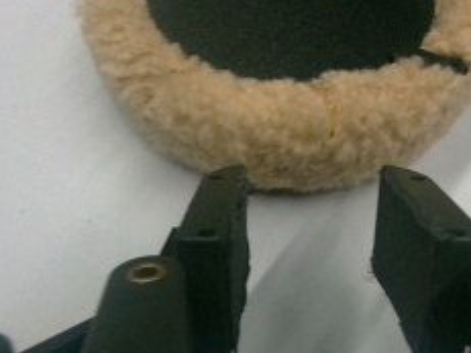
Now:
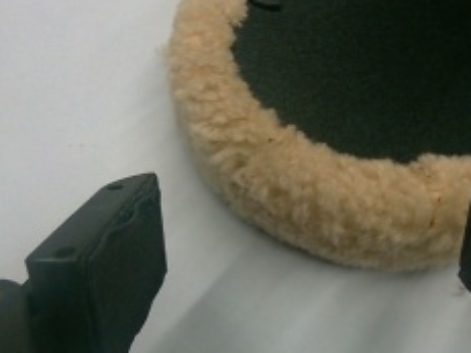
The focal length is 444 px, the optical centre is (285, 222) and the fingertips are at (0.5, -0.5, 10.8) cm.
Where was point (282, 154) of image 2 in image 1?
[183, 81]
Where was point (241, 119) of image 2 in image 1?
[144, 54]
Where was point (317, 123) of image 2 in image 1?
[223, 53]
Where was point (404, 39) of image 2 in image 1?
out of view
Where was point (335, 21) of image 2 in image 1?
out of view
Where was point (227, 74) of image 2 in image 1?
[133, 16]
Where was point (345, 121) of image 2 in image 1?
[252, 49]
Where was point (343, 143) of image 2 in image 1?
[247, 69]
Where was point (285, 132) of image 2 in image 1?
[188, 63]
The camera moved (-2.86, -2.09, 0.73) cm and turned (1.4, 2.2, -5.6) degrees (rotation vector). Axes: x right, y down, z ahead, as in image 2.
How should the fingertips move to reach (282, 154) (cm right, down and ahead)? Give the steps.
Same point in image 1: (183, 81)
Lens distortion: small
Without the rotation = (183, 81) rotated by (-1.4, -2.2, 5.6) degrees = (180, 82)
Parallax in x = 180 - 282 = -102 px
Pixels from centre = 180 - 285 = -105 px
Depth = (focal length · move right - pixels from centre · move ahead) / parallax = (444 · (-2.86) - (-105) · 0.73) / (-102) = (-1269.84 - (-76.65)) / (-102) = -1193.19 / (-102) = 11.7 cm
Right of the camera = (x - centre x) · depth / focal length = (282 - 285) · 11.7 / 444 = -0.1 cm
Down from the camera = (y - centre y) · depth / focal length = (154 - 222) · 11.7 / 444 = -1.8 cm
Offset = (right, down, depth) - fingertips = (-0.1, -1.8, 11.7) - (0.5, -0.5, 10.8) = (-0.6, -1.3, 0.9) cm
Between the fingers? maybe
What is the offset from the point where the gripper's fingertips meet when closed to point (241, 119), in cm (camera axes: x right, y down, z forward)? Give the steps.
Same point in image 1: (144, 54)
Lens distortion: small
Without the rotation = (144, 54) rotated by (-1.4, -2.2, 5.6) degrees = (143, 51)
Parallax in x = 143 - 241 = -98 px
Pixels from centre = 143 - 285 = -142 px
Depth = (focal length · move right - pixels from centre · move ahead) / parallax = (444 · (-2.86) - (-142) · 0.73) / (-98) = (-1269.84 - (-103.66)) / (-98) = -1166.18 / (-98) = 11.9 cm
Right of the camera = (x - centre x) · depth / focal length = (241 - 285) · 11.9 / 444 = -1.2 cm
Down from the camera = (y - centre y) · depth / focal length = (119 - 222) · 11.9 / 444 = -2.8 cm
Offset = (right, down, depth) - fingertips = (-1.2, -2.8, 11.9) - (0.5, -0.5, 10.8) = (-1.7, -2.3, 1.1) cm
Between the fingers? no
